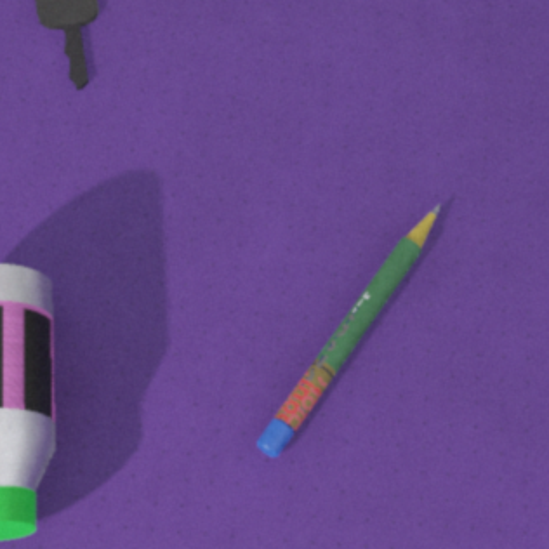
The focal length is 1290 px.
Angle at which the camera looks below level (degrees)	66
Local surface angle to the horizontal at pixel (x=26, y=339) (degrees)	44
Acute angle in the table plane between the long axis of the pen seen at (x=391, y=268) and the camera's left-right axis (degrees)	55
